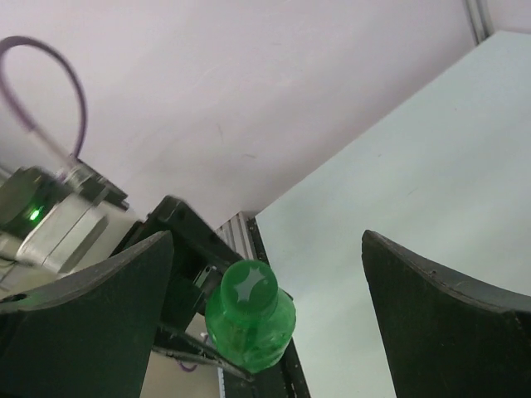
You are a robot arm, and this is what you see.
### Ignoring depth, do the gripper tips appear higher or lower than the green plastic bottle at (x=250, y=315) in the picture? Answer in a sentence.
In the picture, the gripper tips appear higher than the green plastic bottle at (x=250, y=315).

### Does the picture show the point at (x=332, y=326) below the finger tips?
Yes.

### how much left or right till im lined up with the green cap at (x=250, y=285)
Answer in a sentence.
The lateral move that lines the hand up with the green cap at (x=250, y=285) is 0.9 centimetres to the left.

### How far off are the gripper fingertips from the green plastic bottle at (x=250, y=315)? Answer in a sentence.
The separation between the fingertips and the green plastic bottle at (x=250, y=315) measures 5.3 centimetres.

